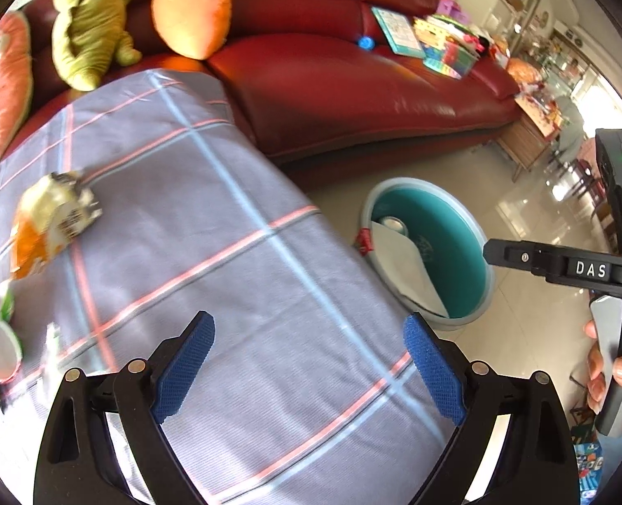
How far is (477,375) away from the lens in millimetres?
63

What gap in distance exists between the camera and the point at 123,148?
0.692ft

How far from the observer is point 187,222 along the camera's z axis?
0.618 feet

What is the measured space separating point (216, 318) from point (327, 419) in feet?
0.339

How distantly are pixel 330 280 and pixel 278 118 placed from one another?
364mm

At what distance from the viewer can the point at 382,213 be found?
1.278ft

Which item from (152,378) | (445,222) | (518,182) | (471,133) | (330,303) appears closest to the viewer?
(152,378)

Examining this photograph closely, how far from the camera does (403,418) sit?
0.496 feet

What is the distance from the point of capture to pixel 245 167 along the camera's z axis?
0.739ft

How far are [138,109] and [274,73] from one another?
33.3 cm

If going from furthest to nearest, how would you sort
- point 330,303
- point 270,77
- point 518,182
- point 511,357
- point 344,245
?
point 518,182
point 511,357
point 270,77
point 344,245
point 330,303

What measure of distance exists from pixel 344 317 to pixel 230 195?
13.9 cm

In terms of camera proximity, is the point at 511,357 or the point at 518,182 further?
the point at 518,182

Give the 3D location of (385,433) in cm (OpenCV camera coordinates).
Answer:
(5.5, 13.2, 14.4)

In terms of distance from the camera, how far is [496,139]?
1325mm

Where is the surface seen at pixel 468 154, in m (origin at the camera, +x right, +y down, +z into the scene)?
(0.991, -0.612, 1.281)

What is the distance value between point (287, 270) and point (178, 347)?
0.115m

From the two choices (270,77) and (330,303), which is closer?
(330,303)

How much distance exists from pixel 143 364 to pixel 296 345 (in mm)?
112

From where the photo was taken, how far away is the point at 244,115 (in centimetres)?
40.4

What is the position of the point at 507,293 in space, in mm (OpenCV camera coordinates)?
(861, 182, 855)

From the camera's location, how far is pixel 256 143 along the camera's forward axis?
1.367ft

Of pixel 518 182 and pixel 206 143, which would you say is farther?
pixel 518 182
